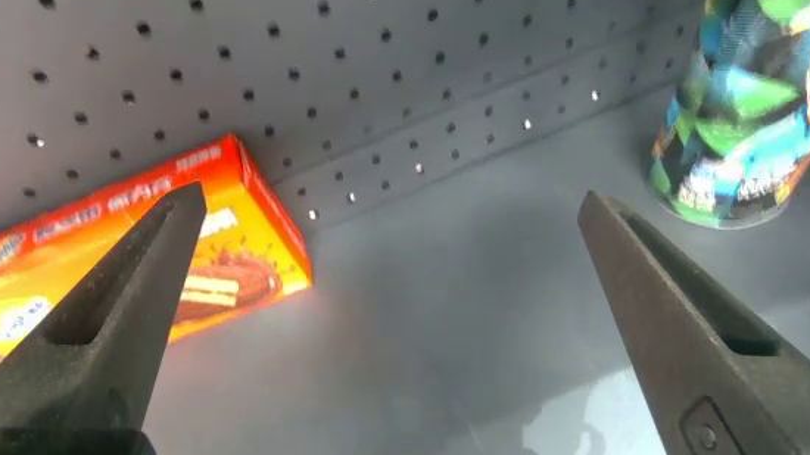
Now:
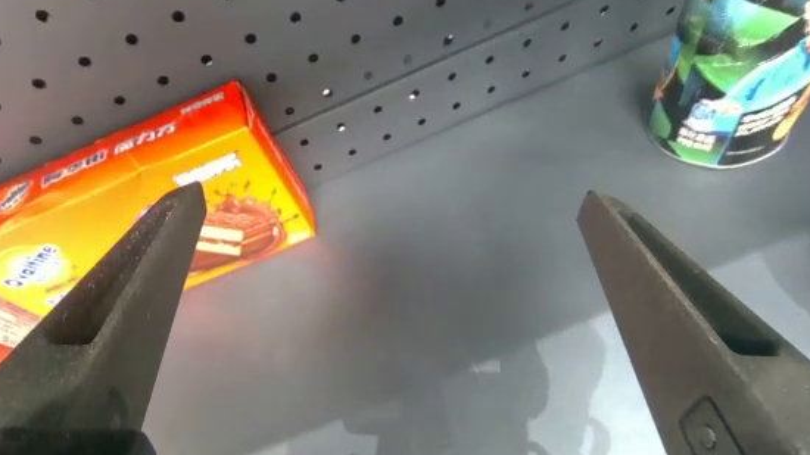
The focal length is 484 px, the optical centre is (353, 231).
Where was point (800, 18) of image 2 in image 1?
[801, 92]
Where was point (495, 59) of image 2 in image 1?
[494, 111]
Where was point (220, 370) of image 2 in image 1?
[212, 425]
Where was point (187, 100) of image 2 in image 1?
[183, 154]
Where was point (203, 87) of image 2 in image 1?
[200, 141]
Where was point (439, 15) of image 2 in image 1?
[439, 71]
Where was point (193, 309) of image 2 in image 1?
[183, 361]
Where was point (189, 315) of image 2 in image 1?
[182, 366]
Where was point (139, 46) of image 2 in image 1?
[135, 103]
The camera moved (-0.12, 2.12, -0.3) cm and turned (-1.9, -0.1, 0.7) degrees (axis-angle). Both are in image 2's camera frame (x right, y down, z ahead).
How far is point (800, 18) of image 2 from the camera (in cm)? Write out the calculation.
In image 1: (801, 92)
Lens distortion: small
Without the rotation = (801, 92) rotated by (1.9, 0.1, -0.7) degrees = (805, 69)
Disparity in y = 69 − 18 = 51 px
Pixels from centre = 69 − 231 = -162 px
Depth = (focal length × move down − pixels from centre × move ahead) / disparity = (484 × 2.12 − (-162) × (-0.3)) / 51 = (1026.08 − 48.6) / 51 = 977.48 / 51 = 19.2 cm
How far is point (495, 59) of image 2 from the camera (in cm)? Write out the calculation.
In image 1: (494, 111)
Lens distortion: small
Without the rotation = (494, 111) rotated by (1.9, 0.1, -0.7) degrees = (495, 92)
Disparity in y = 92 − 59 = 33 px
Pixels from centre = 92 − 231 = -139 px
Depth = (focal length × move down − pixels from centre × move ahead) / disparity = (484 × 2.12 − (-139) × (-0.3)) / 33 = (1026.08 − 41.7) / 33 = 984.38 / 33 = 29.8 cm
